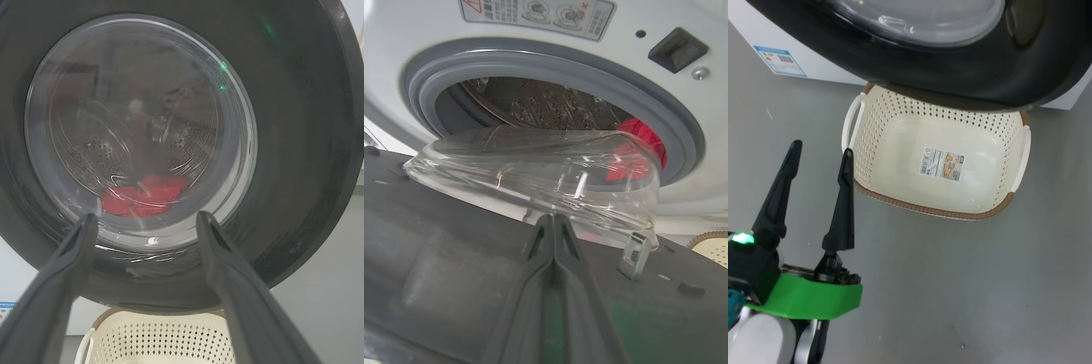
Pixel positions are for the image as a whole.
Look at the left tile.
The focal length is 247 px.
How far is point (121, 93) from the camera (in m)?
0.36
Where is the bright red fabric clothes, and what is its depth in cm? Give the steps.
Pixel: (145, 194)
Opposite edges: (105, 211), (187, 183)
Size in pixels = sqrt((187 - 105)^2 + (211 - 183)^2) = 87 px
True size: about 15.9 cm
Depth = focal length * true size / size in pixels = 247 * 15.9 / 87 = 45.1 cm
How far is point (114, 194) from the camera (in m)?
0.46
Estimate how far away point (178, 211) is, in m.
0.44
